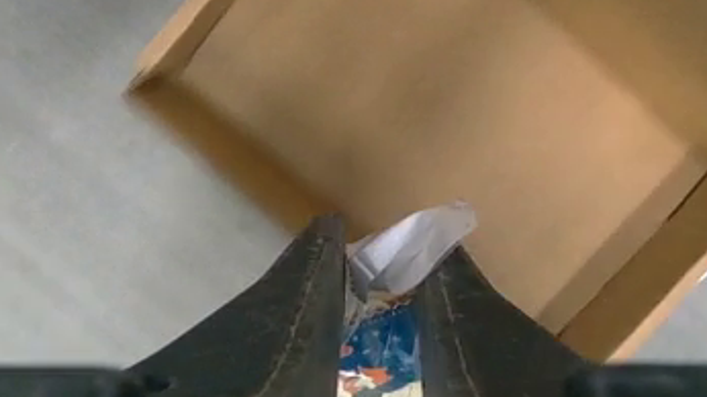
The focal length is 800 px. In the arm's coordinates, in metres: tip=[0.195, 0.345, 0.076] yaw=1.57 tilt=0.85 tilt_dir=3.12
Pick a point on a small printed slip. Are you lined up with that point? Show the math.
Small printed slip: pixel (411, 236)
Going straight down, the gripper lands at: (378, 241)
Offset right in the image ≈ 0.005 m
Offset up in the image ≈ 0.004 m
Image right, in the arm's axes = (cos(yaw), sin(yaw)) = (cos(1.57), sin(1.57)) = (0.001, 1.000)
Image up, in the arm's axes = (-sin(yaw), cos(yaw)) = (-1.000, 0.001)
Move = offset right × image right + offset up × image up = 0.005 × (0.001, 1.000) + 0.004 × (-1.000, 0.001) = (-0.004, 0.005) m
Target = tip + move = (0.195, 0.345) + (-0.004, 0.005) = (0.191, 0.350) m
Distance to move = √((-0.004)² + 0.005²) = 0.006 m
Lined up (within 0.02 m)? 0.006 < 0.02, so yes
